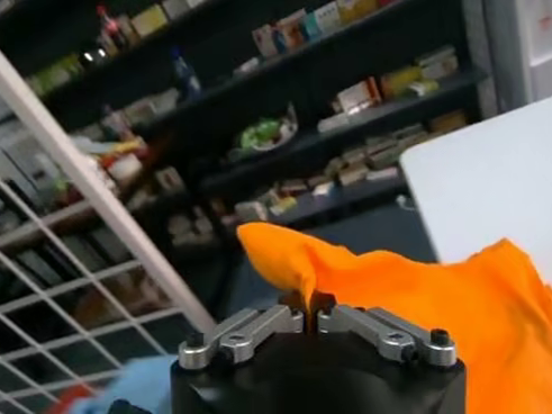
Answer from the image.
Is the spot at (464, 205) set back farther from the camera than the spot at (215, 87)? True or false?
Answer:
False
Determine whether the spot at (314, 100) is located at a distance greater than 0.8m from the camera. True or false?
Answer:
True
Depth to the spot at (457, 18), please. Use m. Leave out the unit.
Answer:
1.53
